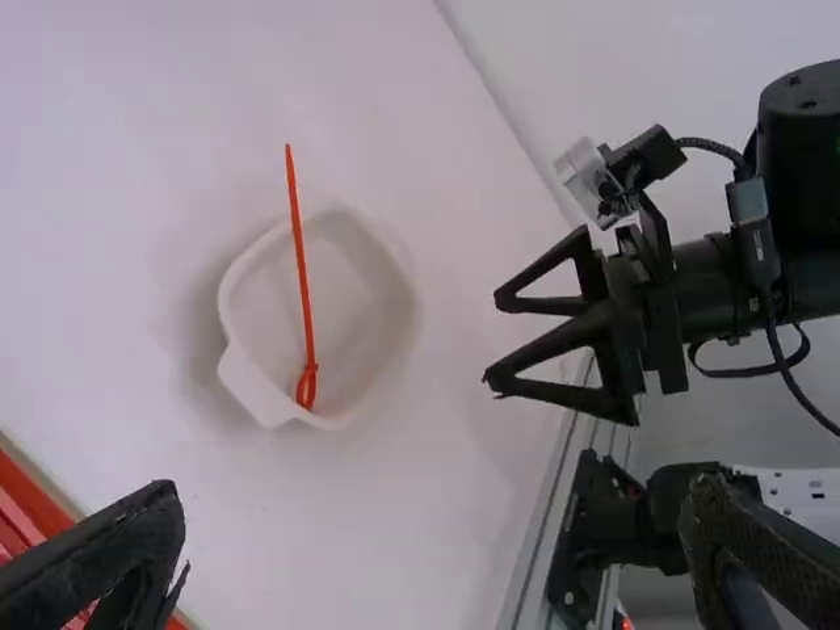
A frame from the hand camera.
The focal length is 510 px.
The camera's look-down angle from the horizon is 38°.
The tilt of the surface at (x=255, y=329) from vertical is 89°.
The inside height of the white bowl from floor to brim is 3.9 cm.
